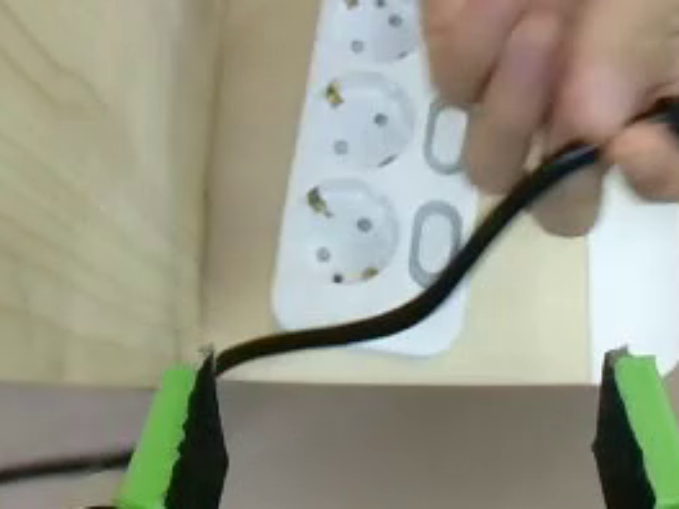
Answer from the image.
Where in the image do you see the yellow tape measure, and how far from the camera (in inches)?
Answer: The camera can't see the yellow tape measure from here.
depth from camera for the spot at pixel (309, 16)
Measure in inches. No need to be exact. Use a full sentence.
Answer: The camera's distance to the spot at pixel (309, 16) comes out to 15 inches.
I'd like the distance from the camera to the white power strip at (384, 137). Measure in inches. No need to be exact. Use a full sentence.
Answer: The white power strip at (384, 137) lies at roughly 13 inches from the camera.
Give me the depth of the spot at pixel (153, 129). Measure in inches. No need to be exact. Use a full sentence.
Answer: The spot at pixel (153, 129) appears at a camera distance of 11 inches.
